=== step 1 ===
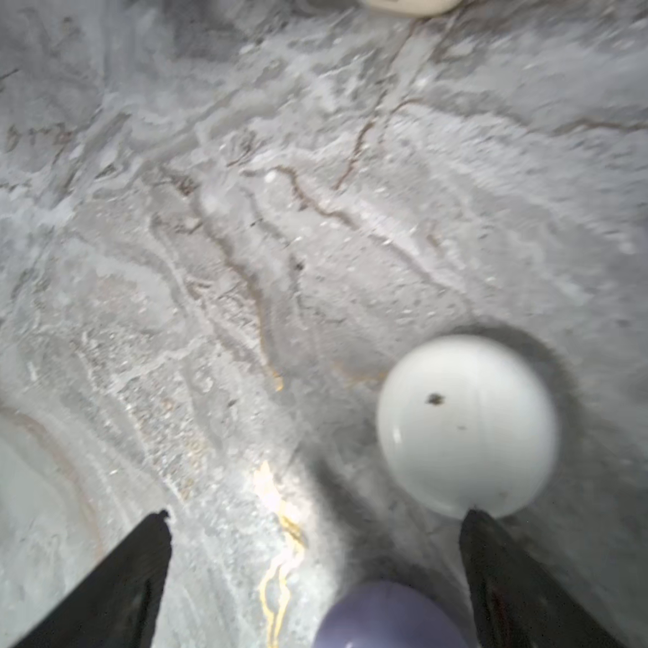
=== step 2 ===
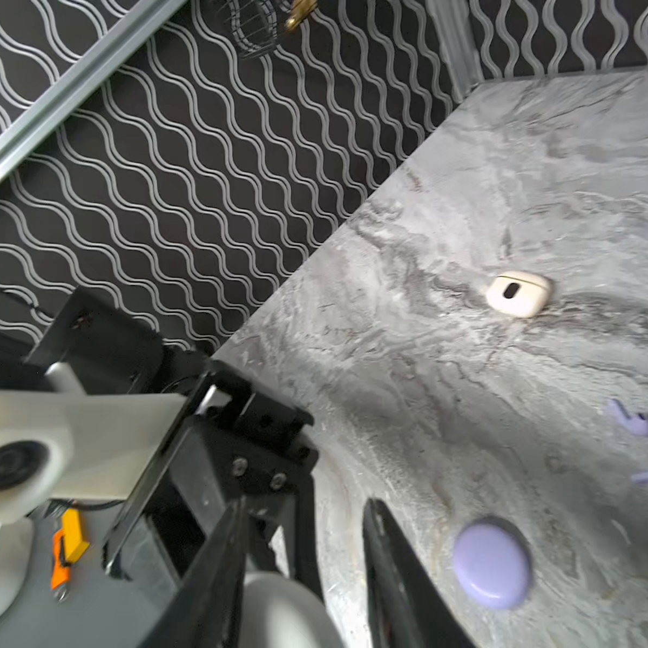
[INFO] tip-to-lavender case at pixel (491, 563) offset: 132 mm to the right, then 172 mm down, then 89 mm forward
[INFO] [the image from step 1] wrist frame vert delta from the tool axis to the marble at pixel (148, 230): 44 mm up
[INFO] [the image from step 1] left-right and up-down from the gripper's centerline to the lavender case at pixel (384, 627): 20 mm to the right, then 31 mm down
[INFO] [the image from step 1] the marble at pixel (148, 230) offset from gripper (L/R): 78 mm to the left
